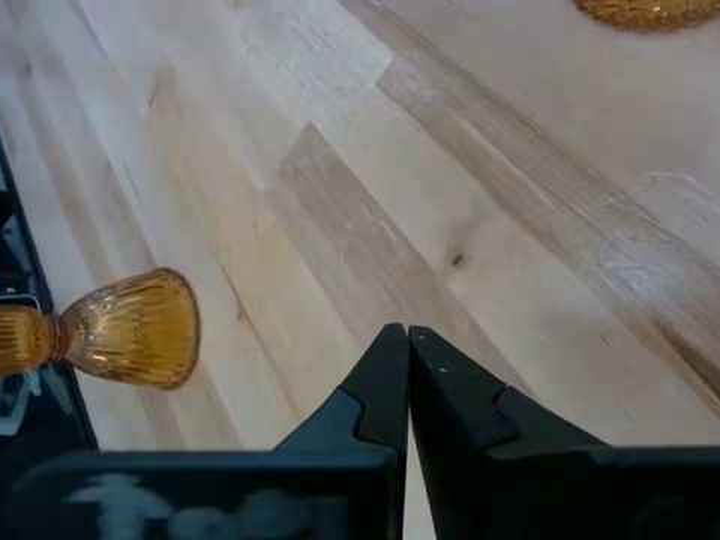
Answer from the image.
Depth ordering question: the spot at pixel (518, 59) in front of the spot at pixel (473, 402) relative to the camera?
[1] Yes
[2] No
2

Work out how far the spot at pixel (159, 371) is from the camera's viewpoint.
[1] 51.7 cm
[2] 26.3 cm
2

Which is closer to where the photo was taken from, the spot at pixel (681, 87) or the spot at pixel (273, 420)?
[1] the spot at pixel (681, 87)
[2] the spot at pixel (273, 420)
1

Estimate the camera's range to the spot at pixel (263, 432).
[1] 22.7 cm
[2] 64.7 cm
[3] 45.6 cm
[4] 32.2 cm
1

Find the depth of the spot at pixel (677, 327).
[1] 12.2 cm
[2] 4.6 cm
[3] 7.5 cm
1

